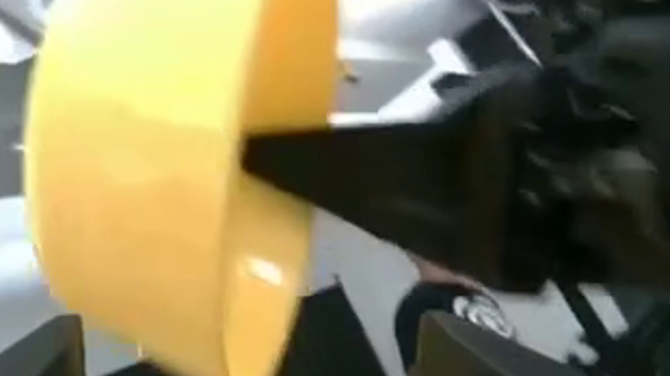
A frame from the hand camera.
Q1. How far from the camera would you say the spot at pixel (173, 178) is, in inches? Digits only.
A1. 5.7

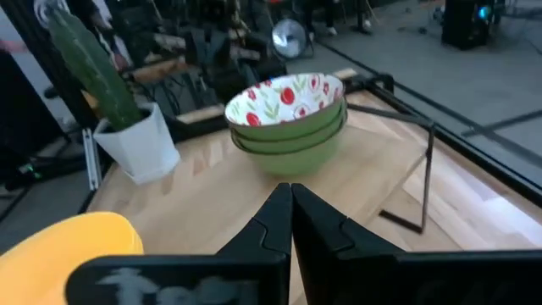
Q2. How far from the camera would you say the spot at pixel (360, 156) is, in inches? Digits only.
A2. 11.8

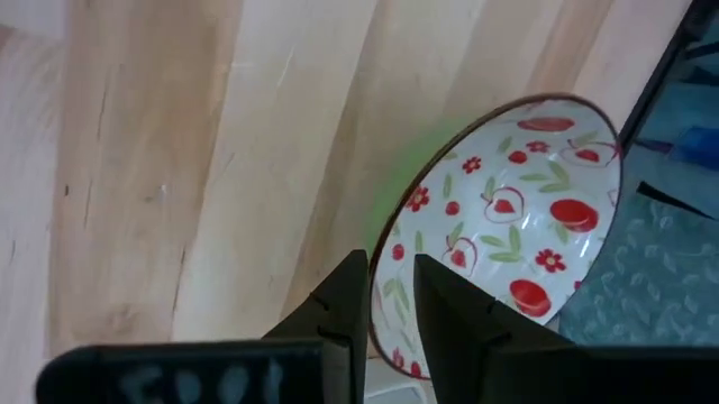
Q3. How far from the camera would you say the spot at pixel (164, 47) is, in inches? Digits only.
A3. 4.3

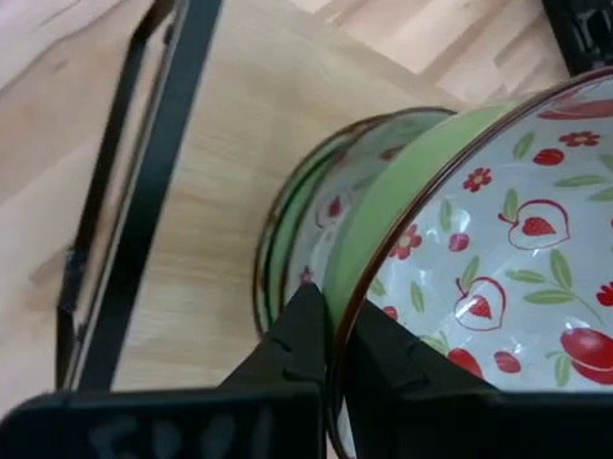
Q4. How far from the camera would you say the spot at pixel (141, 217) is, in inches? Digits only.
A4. 5.5

